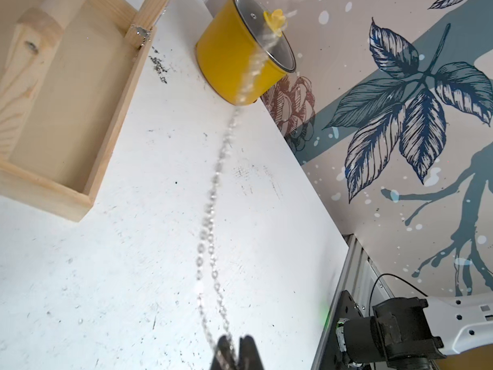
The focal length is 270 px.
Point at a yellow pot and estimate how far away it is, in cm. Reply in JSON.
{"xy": [245, 56], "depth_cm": 46.0}
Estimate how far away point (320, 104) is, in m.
0.66
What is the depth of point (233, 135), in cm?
50.9
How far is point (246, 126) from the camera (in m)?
0.56
